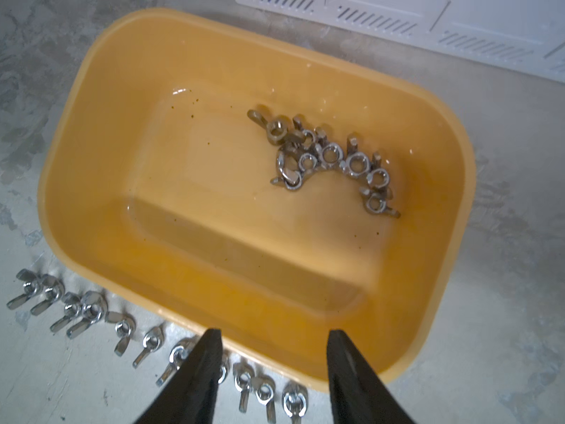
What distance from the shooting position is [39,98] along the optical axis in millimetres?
227

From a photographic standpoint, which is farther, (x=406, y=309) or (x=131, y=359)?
(x=131, y=359)

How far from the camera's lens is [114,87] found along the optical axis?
0.559 ft

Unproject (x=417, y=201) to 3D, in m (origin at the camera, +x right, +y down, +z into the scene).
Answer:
(0.097, -0.007, 0.176)

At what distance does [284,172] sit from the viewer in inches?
7.67

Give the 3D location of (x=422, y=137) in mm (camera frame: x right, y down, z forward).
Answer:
(88, -44, 154)

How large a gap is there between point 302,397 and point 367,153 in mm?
191

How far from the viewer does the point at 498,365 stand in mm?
186

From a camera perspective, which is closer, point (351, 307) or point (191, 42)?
point (191, 42)

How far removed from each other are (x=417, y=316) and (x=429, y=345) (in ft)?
0.272

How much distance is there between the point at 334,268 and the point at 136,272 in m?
0.146

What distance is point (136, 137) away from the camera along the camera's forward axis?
20.4 centimetres

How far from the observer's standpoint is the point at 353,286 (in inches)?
7.63

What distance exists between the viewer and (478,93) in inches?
7.72

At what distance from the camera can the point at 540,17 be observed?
0.504 feet

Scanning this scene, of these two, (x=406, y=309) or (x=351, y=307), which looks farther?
(x=351, y=307)

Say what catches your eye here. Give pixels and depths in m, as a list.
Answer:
- shallow yellow-orange plastic storage box [60, 154]: 0.150 m

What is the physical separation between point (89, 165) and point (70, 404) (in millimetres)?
203
